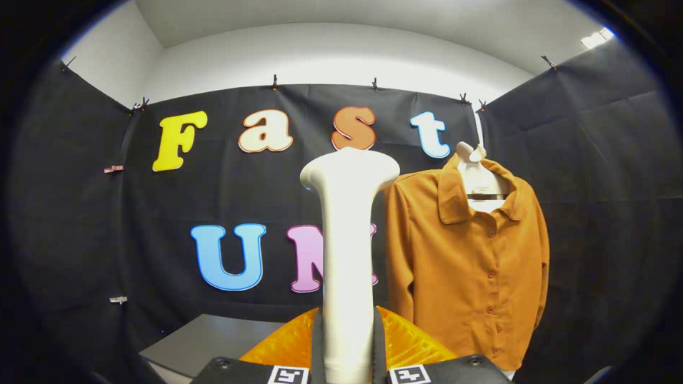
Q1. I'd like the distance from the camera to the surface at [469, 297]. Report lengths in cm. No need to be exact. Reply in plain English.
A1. From the lens, the surface at [469, 297] is about 37 cm away.

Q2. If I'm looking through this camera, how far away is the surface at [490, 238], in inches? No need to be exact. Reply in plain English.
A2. Seen from the camera, the surface at [490, 238] lies at a depth of 16 in.

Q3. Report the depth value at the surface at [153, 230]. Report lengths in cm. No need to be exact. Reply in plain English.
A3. Along the camera's viewing axis, the surface at [153, 230] is 76 cm out.

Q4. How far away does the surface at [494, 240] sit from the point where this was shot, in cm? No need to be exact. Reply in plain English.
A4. The estimated depth of the surface at [494, 240] from the camera is 40 cm.

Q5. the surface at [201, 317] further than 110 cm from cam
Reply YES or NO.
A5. NO.

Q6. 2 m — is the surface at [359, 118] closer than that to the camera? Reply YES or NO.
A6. YES.

